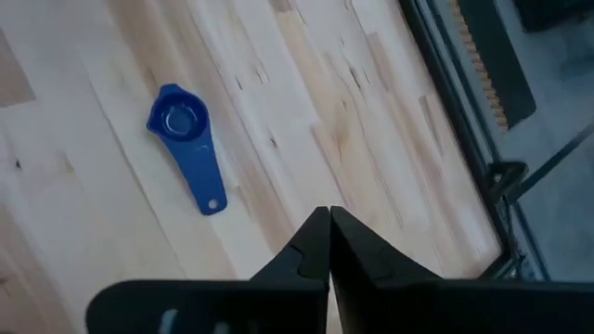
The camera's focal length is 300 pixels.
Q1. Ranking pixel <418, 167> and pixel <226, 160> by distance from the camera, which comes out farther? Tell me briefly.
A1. My answer is pixel <418, 167>.

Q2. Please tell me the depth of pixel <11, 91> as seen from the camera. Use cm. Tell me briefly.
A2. Maybe 25.8 centimetres.

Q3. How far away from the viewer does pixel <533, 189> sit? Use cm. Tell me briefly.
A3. Somewhere near 204.5 centimetres.

